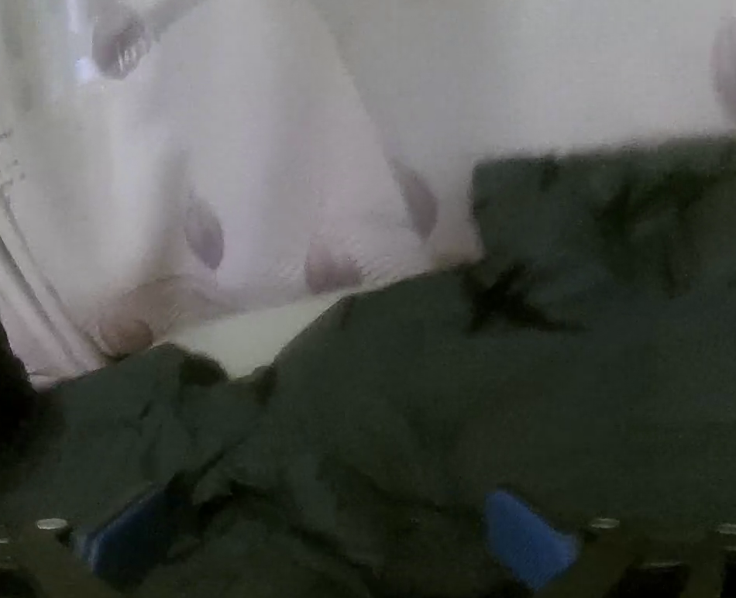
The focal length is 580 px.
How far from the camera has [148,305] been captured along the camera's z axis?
63.8cm

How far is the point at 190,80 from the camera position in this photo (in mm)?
498

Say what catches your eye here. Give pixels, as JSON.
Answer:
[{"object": "dark garment", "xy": [606, 363]}]

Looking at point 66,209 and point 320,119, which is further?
point 66,209

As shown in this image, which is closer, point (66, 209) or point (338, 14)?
point (338, 14)

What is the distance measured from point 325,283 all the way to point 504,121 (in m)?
0.25

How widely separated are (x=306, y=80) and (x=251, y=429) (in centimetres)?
30.4

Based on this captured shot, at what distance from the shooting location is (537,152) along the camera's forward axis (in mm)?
407

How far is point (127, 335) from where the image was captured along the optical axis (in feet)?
2.14

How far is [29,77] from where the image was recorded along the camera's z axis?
0.49m

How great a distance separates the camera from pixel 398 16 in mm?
369

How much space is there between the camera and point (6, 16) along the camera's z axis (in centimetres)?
46.1

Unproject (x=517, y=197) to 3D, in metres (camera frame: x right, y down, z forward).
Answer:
(0.096, -0.066, 0.361)

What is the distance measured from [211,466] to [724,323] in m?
0.27

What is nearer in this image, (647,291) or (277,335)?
(647,291)

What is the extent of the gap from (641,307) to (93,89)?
532mm

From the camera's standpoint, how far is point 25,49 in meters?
0.48

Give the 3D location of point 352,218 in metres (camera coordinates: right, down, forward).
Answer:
(-0.014, -0.073, 0.518)
